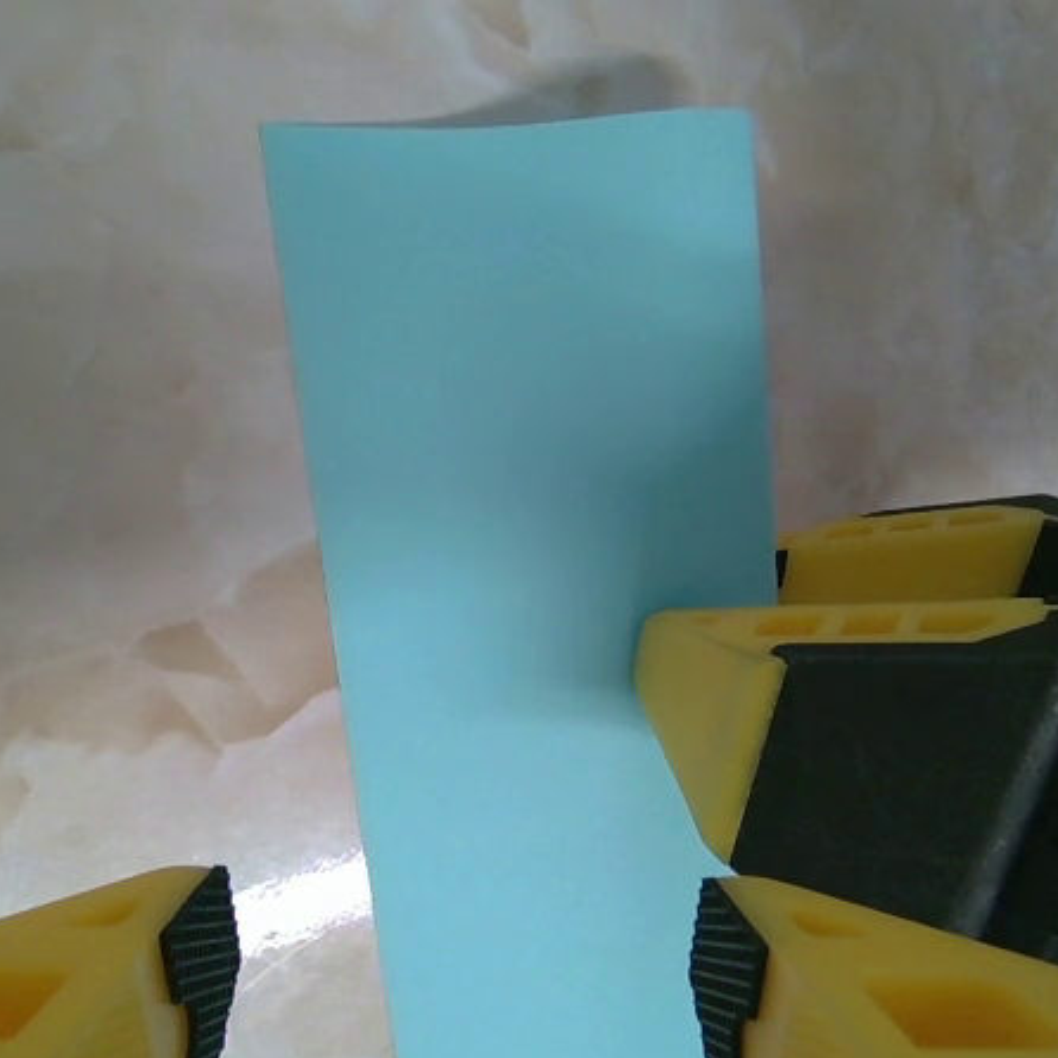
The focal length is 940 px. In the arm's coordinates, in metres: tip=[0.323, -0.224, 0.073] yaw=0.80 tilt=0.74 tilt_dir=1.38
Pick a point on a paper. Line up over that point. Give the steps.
Paper: at (525, 302)
Spot straight below the gripper: (228, 780)
Gap right in the image ≈ 0.050 m
Gap up in the image ≈ 0.076 m
Image right, in the arm's axes = (cos(yaw), sin(yaw)) = (cos(0.80), sin(0.80)) = (0.697, 0.717)
Image up, in the arm's axes = (-sin(yaw), cos(yaw)) = (-0.717, 0.697)
Move = gap right × image right + gap up × image up = 0.050 × (0.697, 0.717) + 0.076 × (-0.717, 0.697) = (-0.020, 0.089) m
Target = tip + move = (0.323, -0.224) + (-0.020, 0.089) = (0.303, -0.135) m
Length of the move = √((-0.020)² + 0.089²) = 0.091 m
Lined up before moving (within 0.02 m)? 0.091 ≥ 0.02, so no
